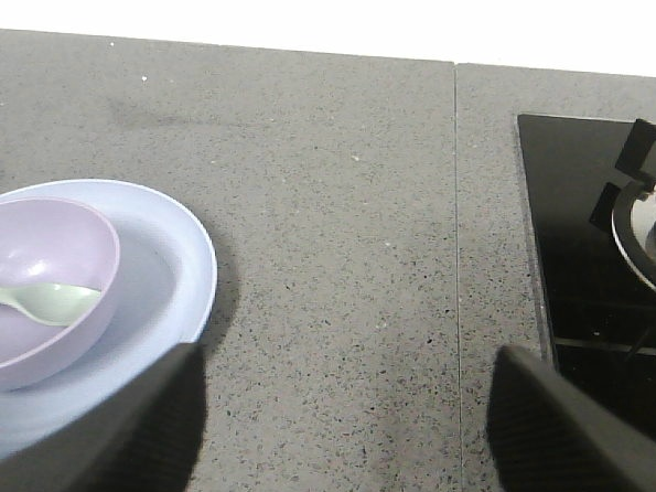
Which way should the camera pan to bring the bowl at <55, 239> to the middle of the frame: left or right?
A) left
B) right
A

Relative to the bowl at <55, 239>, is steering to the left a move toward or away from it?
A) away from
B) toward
B

